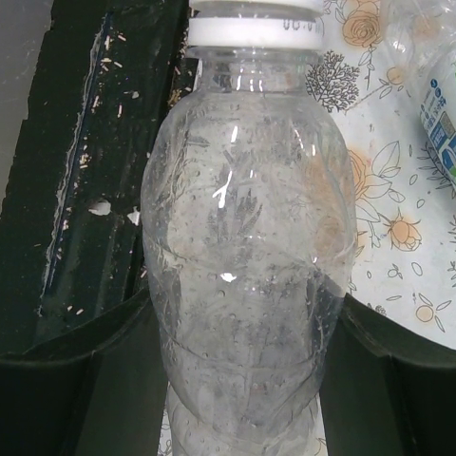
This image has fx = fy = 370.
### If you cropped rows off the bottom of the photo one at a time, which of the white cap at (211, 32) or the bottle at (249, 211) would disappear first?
the bottle

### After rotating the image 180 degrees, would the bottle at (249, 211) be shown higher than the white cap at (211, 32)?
yes

